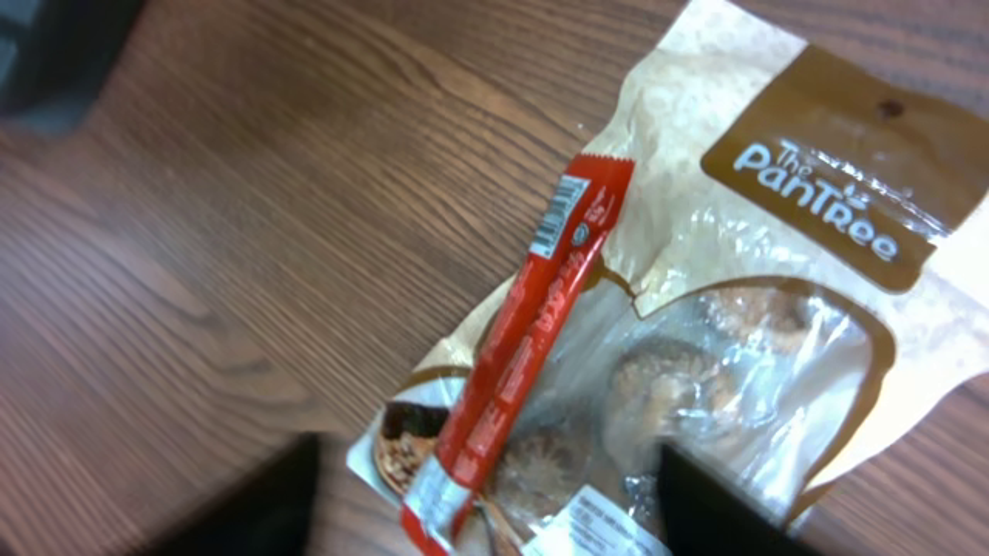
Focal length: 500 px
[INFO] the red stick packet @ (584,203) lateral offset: 0.033 meters right
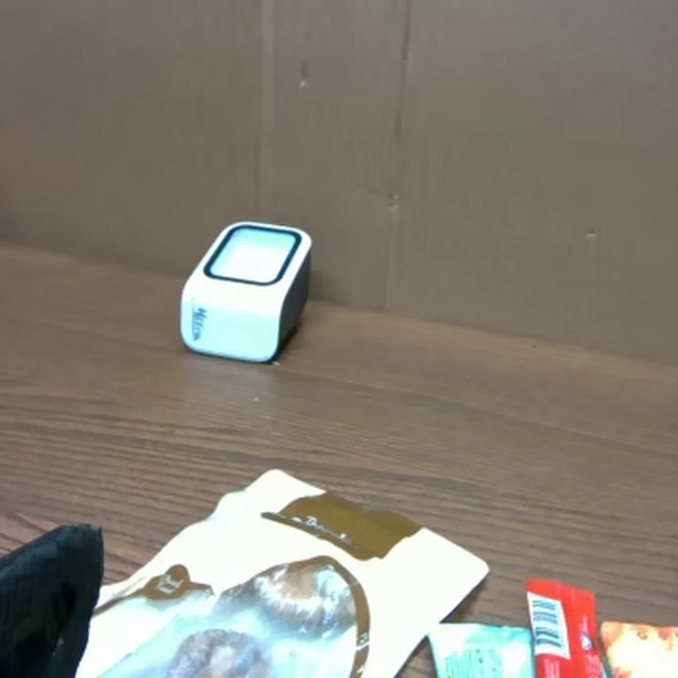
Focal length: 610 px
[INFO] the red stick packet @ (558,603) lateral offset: 0.074 meters right
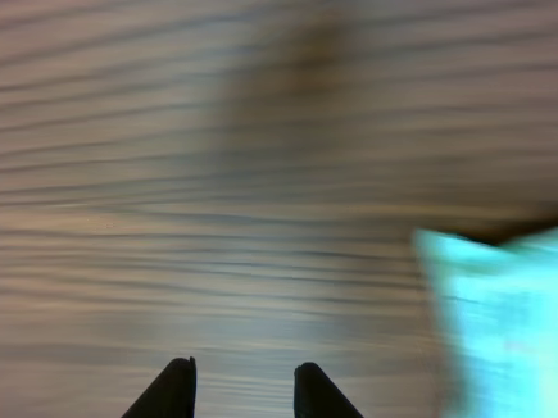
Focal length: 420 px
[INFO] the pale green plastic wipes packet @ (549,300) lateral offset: 0.101 meters right
